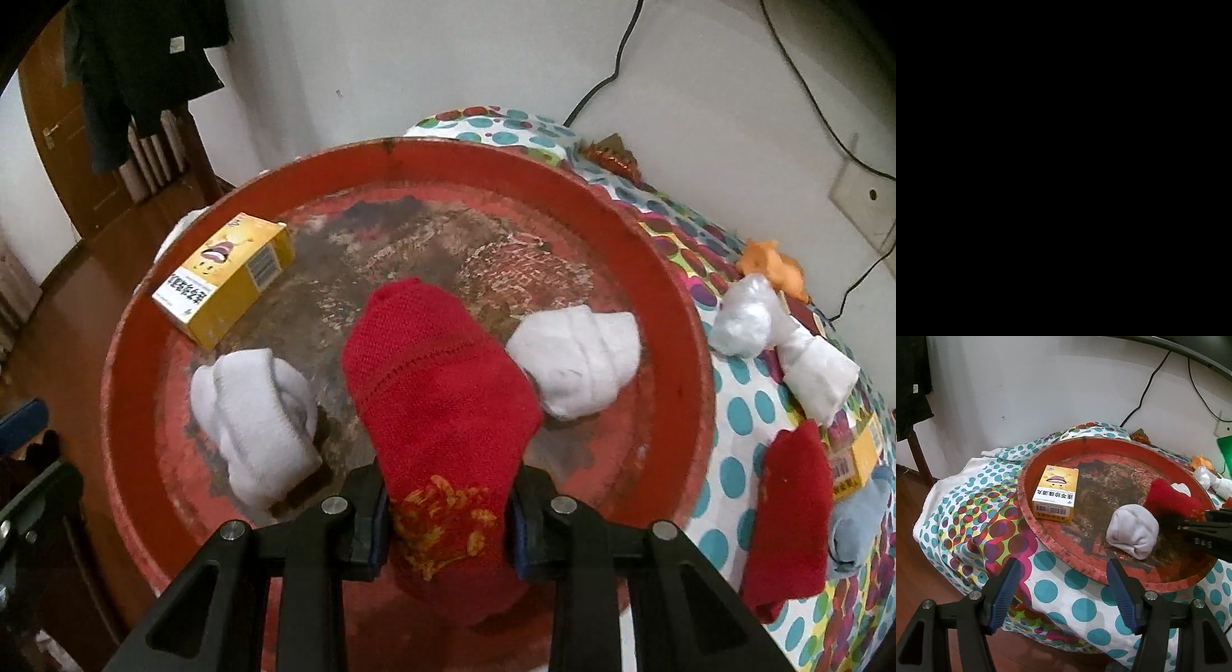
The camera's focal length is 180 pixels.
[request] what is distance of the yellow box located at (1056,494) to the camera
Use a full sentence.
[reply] In this image, the depth of the yellow box located at (1056,494) is roughly 217 millimetres.
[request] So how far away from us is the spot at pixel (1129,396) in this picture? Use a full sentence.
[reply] The estimated depth of the spot at pixel (1129,396) from the camera is 411 millimetres.
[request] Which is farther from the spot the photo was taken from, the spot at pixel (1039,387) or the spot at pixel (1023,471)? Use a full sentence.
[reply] Of the pair the spot at pixel (1039,387) and the spot at pixel (1023,471), the one farther out is the spot at pixel (1039,387).
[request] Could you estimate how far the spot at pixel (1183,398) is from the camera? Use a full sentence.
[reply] From where the picture was taken, the spot at pixel (1183,398) is about 340 millimetres away.
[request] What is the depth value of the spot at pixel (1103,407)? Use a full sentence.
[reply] Looking through the camera, the spot at pixel (1103,407) is about 467 millimetres away.
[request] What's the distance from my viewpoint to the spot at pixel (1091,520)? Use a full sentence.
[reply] The distance between the lens and the spot at pixel (1091,520) is 230 millimetres.
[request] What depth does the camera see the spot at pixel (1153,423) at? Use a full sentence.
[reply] The estimated depth of the spot at pixel (1153,423) from the camera is 434 millimetres.
